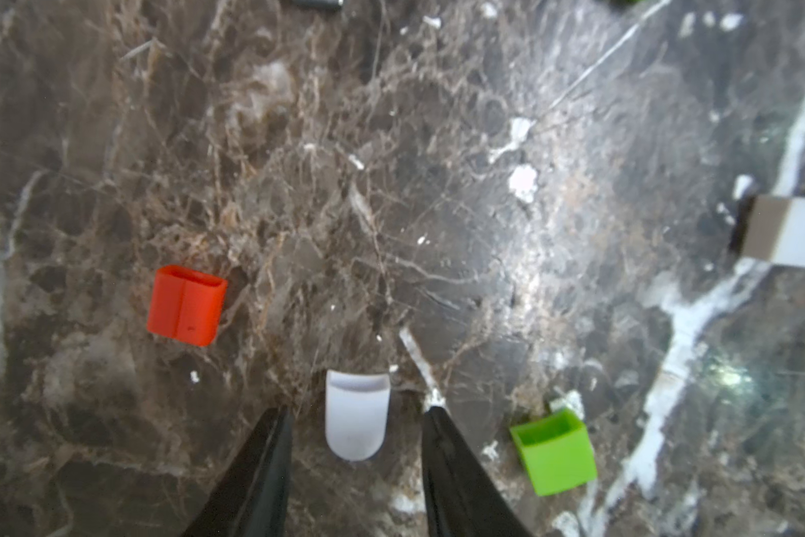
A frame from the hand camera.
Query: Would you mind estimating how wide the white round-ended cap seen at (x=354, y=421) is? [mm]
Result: 17 mm
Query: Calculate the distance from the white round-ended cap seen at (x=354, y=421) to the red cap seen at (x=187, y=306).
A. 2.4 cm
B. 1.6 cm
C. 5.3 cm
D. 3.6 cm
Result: C. 5.3 cm
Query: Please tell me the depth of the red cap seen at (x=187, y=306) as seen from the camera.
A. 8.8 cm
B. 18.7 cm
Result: A. 8.8 cm
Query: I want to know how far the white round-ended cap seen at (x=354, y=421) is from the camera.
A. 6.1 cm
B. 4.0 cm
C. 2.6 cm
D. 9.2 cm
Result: D. 9.2 cm
